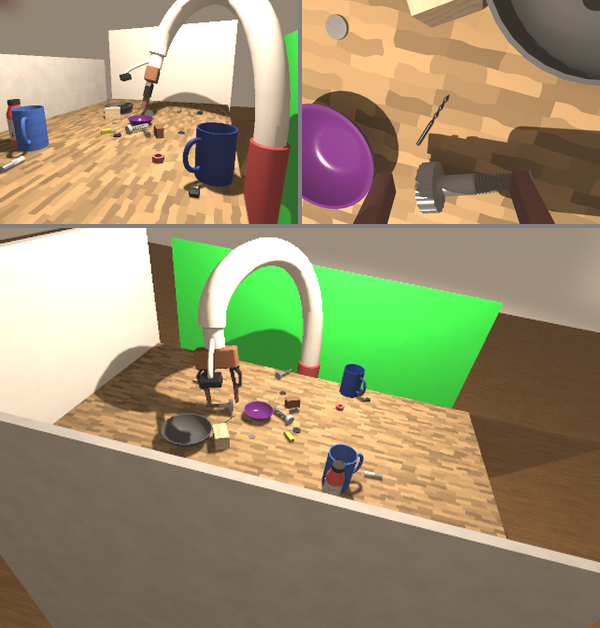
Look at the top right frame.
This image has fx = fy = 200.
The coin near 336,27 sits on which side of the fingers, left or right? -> left
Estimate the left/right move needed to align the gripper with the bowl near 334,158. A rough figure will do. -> left by 11 cm
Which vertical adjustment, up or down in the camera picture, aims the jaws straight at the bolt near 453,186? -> down
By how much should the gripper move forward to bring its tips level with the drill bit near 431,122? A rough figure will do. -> 5 cm
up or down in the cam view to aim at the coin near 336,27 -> up
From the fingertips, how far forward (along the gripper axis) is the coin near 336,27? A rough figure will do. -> 8 cm
